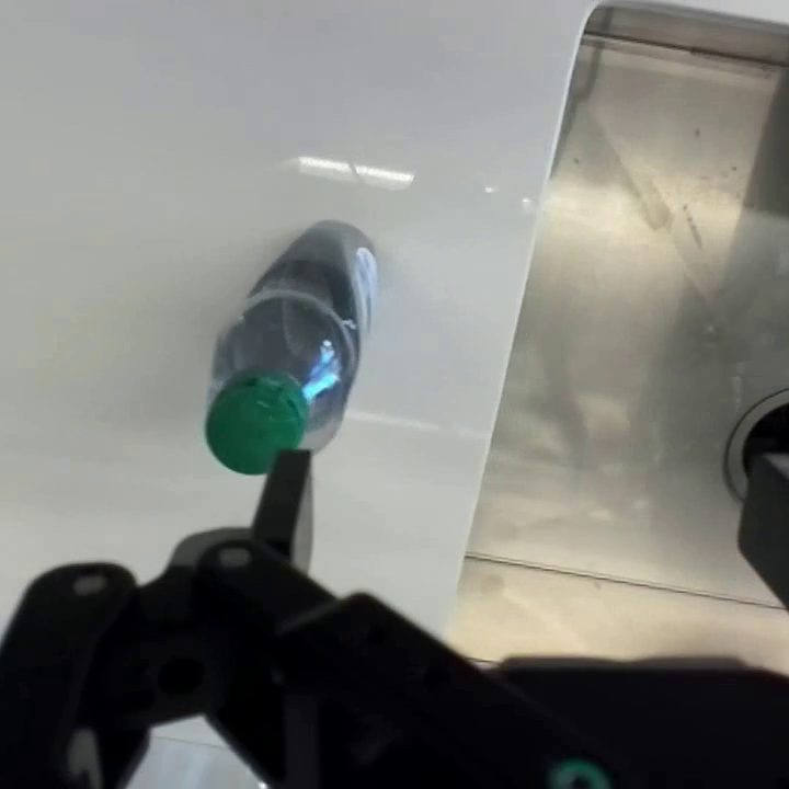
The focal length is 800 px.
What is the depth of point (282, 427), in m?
0.266
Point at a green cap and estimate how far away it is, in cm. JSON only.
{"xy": [259, 412], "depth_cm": 26.5}
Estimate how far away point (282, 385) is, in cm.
26.9
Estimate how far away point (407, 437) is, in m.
0.482
